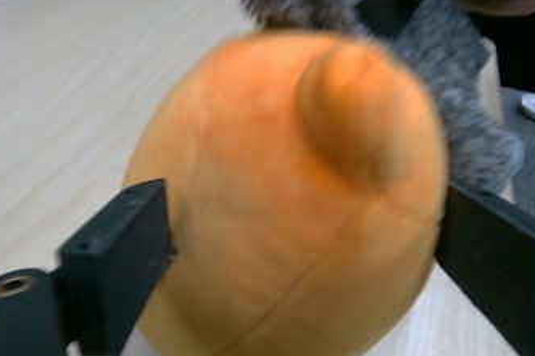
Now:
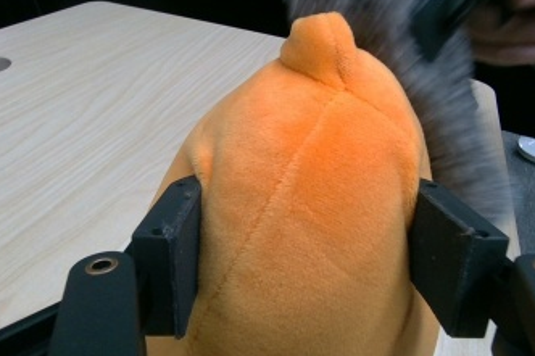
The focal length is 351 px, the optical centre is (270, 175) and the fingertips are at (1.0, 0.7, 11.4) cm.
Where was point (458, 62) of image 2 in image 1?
[442, 20]
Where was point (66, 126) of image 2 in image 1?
[45, 103]
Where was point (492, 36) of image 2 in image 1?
out of view
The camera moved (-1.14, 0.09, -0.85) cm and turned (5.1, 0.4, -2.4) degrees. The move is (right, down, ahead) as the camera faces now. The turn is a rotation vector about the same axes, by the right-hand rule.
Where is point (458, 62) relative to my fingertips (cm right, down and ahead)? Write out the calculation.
In image 1: (442, 20)
Lens distortion: small
Without the rotation = (442, 20) rotated by (-5.1, -0.4, 2.4) degrees = (439, 63)
Parallax in x = 439 - 458 = -19 px
Pixels from centre = 439 - 270 = 169 px
Depth = (focal length * move right - pixels from centre * move ahead) / parallax = (351 * (-1.14) - 169 * (-0.85)) / (-19) = (-400.14 - (-143.65)) / (-19) = -256.49 / (-19) = 13.5 cm
Right of the camera = (x - centre x) * depth / focal length = (458 - 270) * 13.5 / 351 = 7.2 cm
Down from the camera = (y - centre y) * depth / focal length = (62 - 175) * 13.5 / 351 = -4.3 cm
Offset = (right, down, depth) - fingertips = (7.2, -4.3, 13.5) - (1.0, 0.7, 11.4) = (6.2, -5.0, 2.1) cm
Between the fingers? no
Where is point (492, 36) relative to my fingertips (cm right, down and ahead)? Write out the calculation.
In image 1: out of view, so can't triangulate
Depth ≈ 18.9 cm
Right of the camera ≈ 12.1 cm
Down from the camera ≈ -7.6 cm
Offset = (right, down, depth) - fingertips = (12.1, -7.6, 18.9) - (1.0, 0.7, 11.4) = (11.1, -8.3, 7.5) cm
Between the fingers? no
